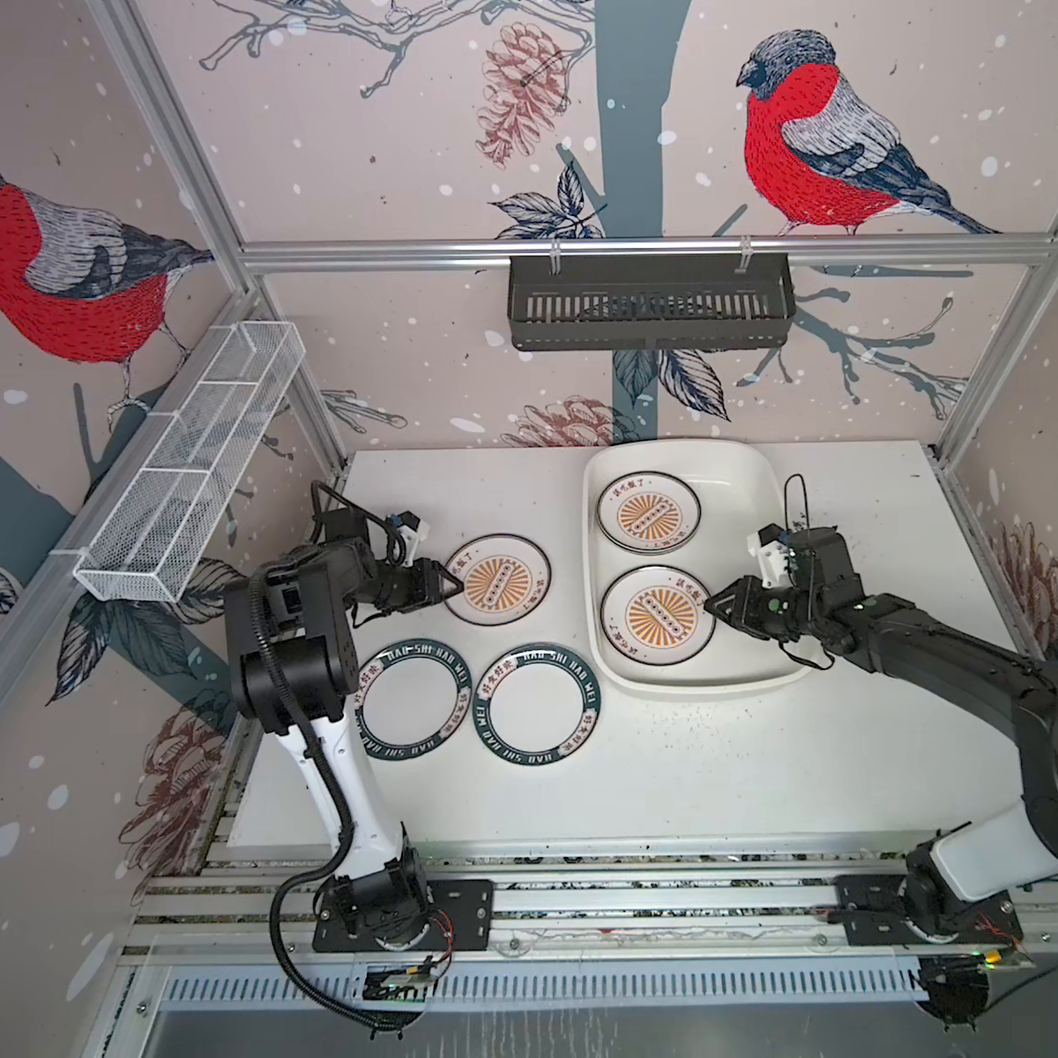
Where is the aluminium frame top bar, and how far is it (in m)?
(256, 253), 0.944 m
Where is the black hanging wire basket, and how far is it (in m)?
(554, 303), 0.956 m
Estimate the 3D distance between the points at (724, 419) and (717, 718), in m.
0.577
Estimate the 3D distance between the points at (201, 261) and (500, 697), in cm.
74.8
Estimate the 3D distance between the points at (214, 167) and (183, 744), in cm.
77.4
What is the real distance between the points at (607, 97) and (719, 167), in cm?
17.9
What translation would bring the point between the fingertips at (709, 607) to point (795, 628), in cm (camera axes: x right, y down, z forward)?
8.3, 0.5, -12.9
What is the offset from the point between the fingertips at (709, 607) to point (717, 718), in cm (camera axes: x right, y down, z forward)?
1.3, 15.9, 1.0
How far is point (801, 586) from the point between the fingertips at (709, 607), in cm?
18.3
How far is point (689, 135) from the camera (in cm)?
86.4
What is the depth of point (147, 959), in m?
0.729
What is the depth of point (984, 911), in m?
0.741
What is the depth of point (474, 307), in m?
1.025
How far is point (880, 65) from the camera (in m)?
0.801
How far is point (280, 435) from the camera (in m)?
1.109
